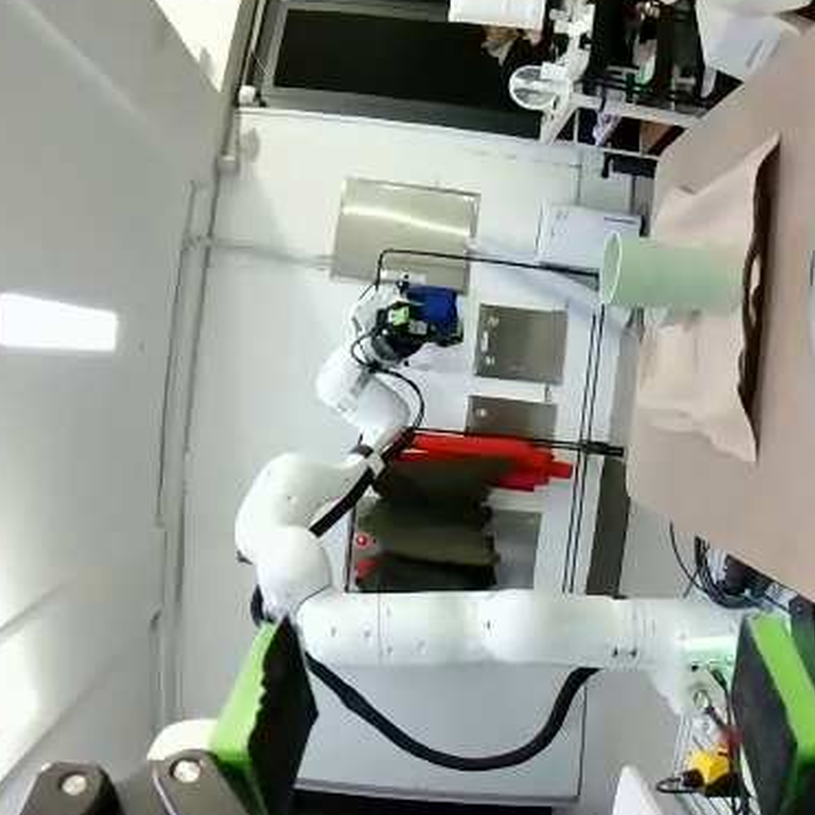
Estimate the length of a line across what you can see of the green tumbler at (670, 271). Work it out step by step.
Physical size ~ 7.7 cm
Opposite edges: (666, 309), (674, 244)
Size in the image = sqrt((674 - 666)**2 + (309 - 244)**2) = 65 px
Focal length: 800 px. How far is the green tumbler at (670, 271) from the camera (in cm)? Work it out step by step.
Distance = focal length * physical size / size in the image = 800 * 7.7 / 65 = 94.8 cm
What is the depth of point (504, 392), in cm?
460.2
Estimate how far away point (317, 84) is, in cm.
446.3
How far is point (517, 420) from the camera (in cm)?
462.3
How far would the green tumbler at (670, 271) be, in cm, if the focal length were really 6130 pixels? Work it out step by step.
Distance = focal length * physical size / size in the image = 6130 * 7.7 / 65 = 726.2 cm
